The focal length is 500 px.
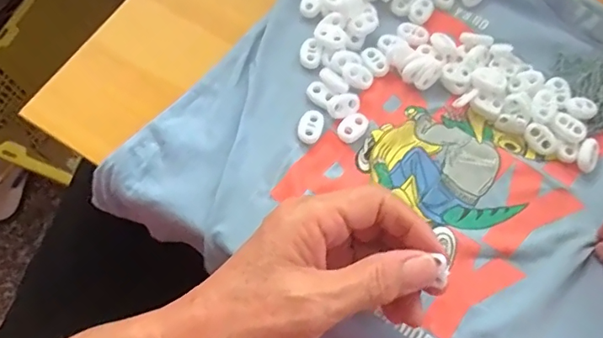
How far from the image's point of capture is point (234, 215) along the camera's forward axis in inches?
11.86

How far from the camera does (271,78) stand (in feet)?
1.095

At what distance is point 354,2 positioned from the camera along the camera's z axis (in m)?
0.337

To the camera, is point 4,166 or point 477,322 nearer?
point 477,322

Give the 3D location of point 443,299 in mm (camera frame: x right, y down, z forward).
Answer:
(83, 76, 288)

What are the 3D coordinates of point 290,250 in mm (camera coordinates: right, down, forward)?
(-5, 37, 228)

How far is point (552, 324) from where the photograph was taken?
283 millimetres

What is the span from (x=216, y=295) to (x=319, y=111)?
0.147 metres

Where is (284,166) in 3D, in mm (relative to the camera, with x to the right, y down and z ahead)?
(-11, -1, 312)

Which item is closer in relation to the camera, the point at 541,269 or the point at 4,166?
the point at 541,269

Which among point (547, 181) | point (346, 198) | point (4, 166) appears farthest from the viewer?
point (4, 166)

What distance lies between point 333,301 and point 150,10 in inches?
10.02

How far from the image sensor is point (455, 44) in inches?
13.59

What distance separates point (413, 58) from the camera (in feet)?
1.090

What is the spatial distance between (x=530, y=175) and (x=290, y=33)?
0.613 ft

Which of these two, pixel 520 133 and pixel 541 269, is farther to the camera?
pixel 520 133

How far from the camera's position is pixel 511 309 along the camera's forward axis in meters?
0.285

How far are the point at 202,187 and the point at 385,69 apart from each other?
0.145 meters

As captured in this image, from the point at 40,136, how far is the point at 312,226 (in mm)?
731

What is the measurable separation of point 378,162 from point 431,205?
0.138 feet

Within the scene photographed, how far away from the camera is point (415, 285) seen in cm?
23.7

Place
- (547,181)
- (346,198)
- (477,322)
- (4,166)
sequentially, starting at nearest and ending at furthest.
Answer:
(346,198) → (477,322) → (547,181) → (4,166)

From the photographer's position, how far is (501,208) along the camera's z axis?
0.309m
